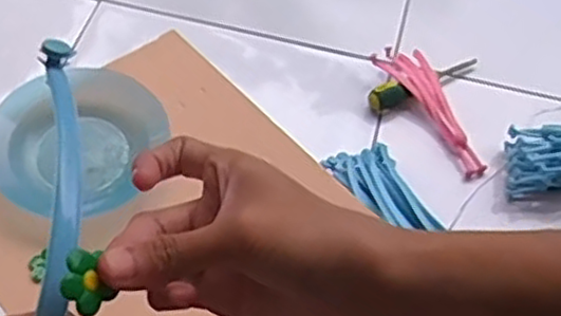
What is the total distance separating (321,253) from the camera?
257 millimetres

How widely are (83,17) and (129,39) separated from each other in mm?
66

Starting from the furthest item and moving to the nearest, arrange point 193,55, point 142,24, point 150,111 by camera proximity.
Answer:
1. point 142,24
2. point 193,55
3. point 150,111

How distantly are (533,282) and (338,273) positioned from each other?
2.99 inches

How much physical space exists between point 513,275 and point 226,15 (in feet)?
4.604

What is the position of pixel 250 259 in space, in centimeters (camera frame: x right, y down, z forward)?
(-1.1, 3.6, 25.9)

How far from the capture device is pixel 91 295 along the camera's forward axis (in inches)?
9.87

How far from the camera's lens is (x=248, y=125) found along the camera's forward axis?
56.1 centimetres

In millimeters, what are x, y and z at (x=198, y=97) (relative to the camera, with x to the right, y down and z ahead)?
(-65, -47, 573)

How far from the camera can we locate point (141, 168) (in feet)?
0.979

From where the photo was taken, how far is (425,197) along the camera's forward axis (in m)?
0.834

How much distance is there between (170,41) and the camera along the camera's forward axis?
602mm

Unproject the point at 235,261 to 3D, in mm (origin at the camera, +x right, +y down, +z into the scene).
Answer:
(-16, 37, 260)

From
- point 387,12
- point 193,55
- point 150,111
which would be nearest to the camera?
point 150,111

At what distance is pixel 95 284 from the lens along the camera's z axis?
0.253 metres

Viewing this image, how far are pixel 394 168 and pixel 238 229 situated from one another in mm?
578

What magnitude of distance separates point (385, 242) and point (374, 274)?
1.2 cm

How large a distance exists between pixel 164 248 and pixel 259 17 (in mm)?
1385

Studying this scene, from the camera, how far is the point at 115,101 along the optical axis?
0.548 metres

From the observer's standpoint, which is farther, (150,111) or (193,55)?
(193,55)

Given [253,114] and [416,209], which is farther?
[416,209]

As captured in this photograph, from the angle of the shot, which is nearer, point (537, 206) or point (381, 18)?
point (537, 206)

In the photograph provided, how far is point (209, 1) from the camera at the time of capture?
1.598m
